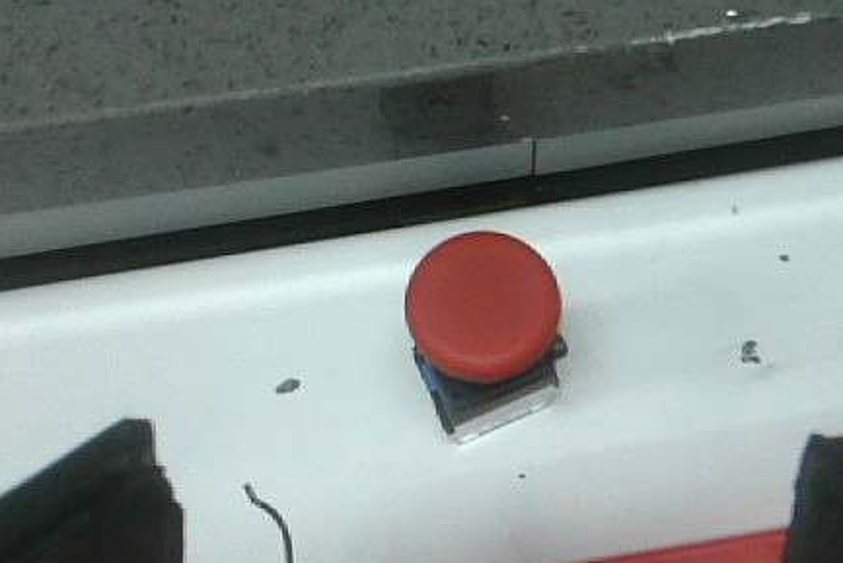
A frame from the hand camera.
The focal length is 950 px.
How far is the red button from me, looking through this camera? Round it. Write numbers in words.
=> Nine inches
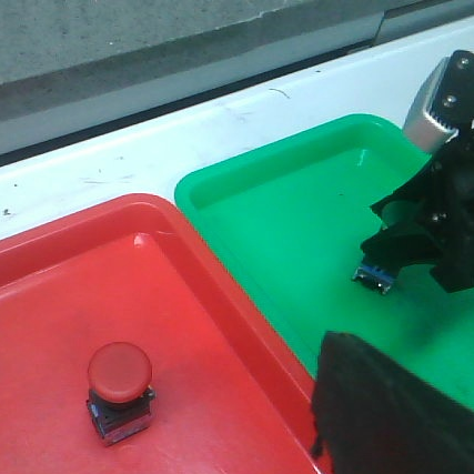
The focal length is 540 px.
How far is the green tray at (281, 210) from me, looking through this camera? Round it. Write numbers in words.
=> Twenty inches
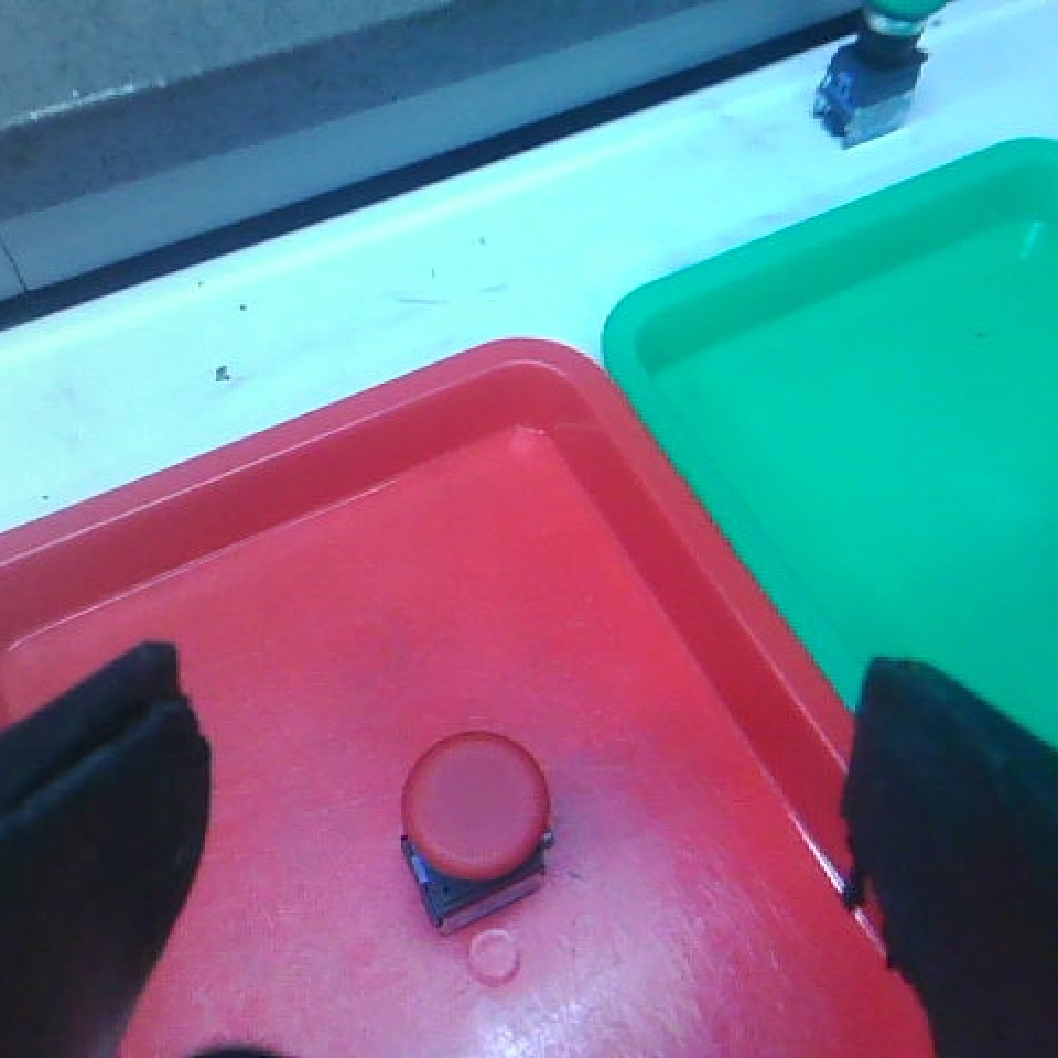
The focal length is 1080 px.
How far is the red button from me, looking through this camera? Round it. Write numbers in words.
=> Eleven inches
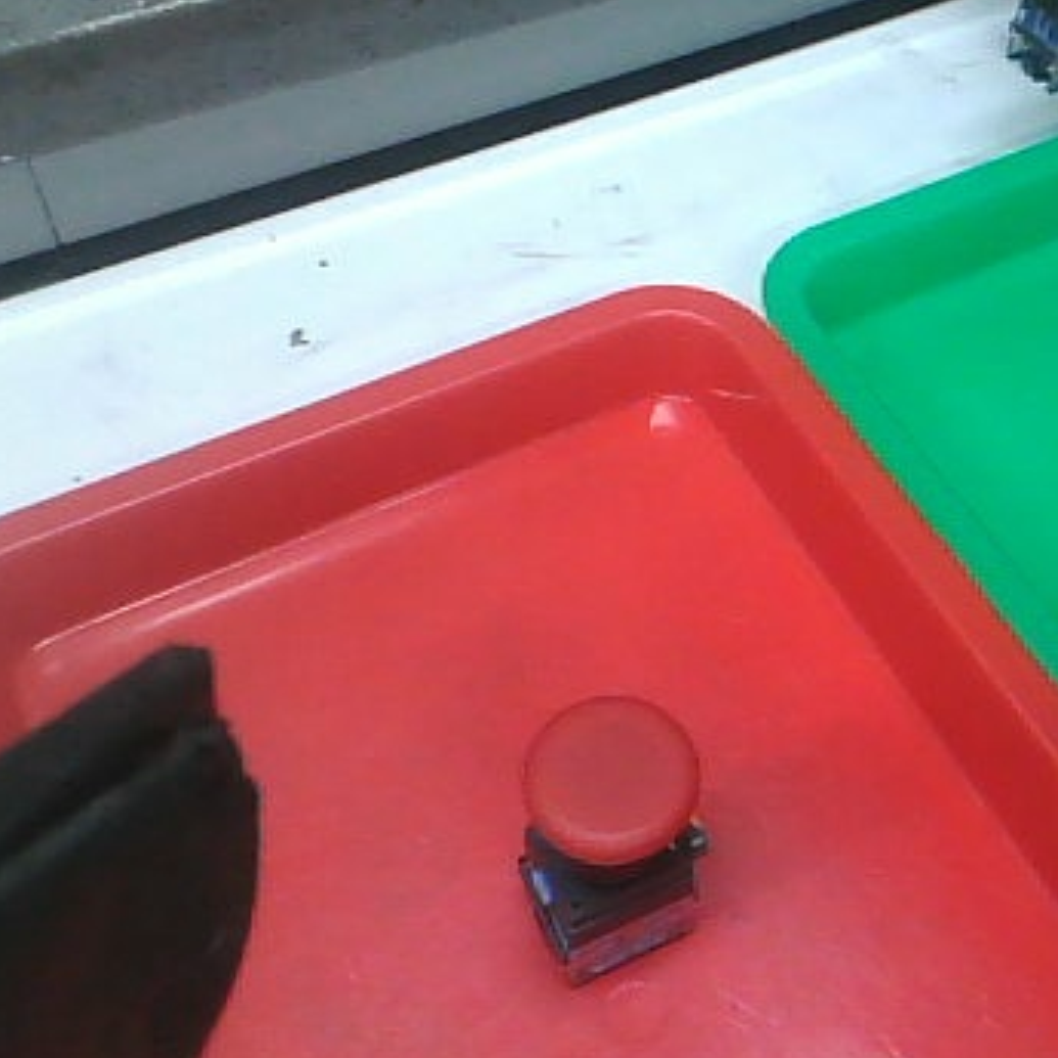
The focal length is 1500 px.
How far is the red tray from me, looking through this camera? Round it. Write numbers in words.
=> Eighteen inches
